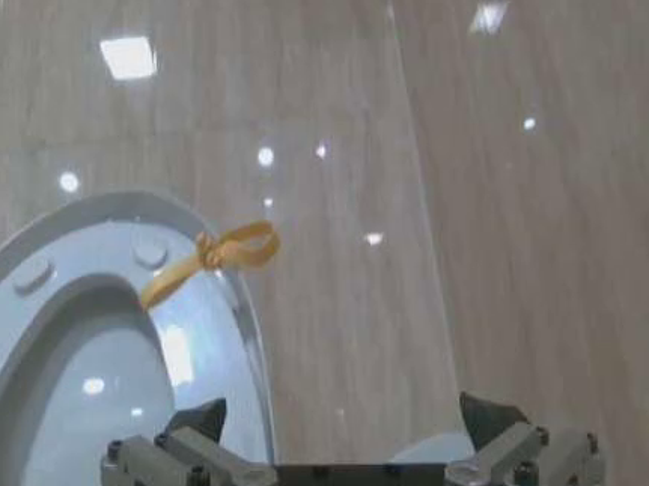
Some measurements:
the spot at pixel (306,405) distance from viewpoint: 68 centimeters
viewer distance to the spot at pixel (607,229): 35 centimeters
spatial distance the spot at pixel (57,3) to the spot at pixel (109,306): 57 centimeters
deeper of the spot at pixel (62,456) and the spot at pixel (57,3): the spot at pixel (57,3)
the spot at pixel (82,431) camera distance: 51 centimeters
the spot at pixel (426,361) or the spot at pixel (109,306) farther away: the spot at pixel (426,361)
